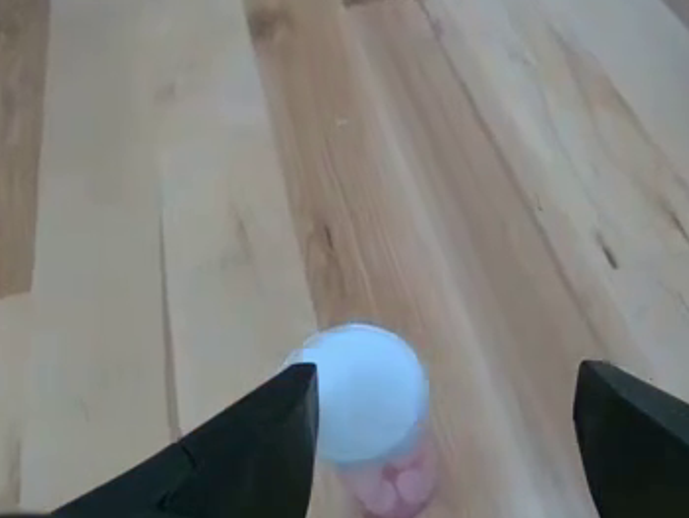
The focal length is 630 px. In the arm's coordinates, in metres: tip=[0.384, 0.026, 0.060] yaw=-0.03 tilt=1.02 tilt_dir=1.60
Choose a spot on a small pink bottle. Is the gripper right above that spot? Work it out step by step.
Small pink bottle: pixel (365, 440)
Going straight down, the gripper lands at: (456, 505)
Gap right in the picture ≈ -0.016 m
Gap up in the picture ≈ -0.007 m (measured parallel to the ground, though from here the point appears above the landing spot)
Picture right, in the arm's axes = (cos(yaw), sin(yaw)) = (cos(-0.03), sin(-0.03)) = (1.000, -0.030)
Picture up, in the arm's axes = (-sin(yaw), cos(yaw)) = (0.030, 1.000)
Move = gap right * picture right + gap up * picture up = -0.016 * (1.000, -0.030) + (-0.007) * (0.030, 1.000) = (-0.016, -0.007) m
New position = tip + move = (0.384, 0.026) + (-0.016, -0.007) = (0.368, 0.019) m
Length of the move = sqrt((-0.016)^2 + (-0.007)^2) = 0.017 m
Lined up (within 0.02 m)? 0.017 < 0.02, so yes
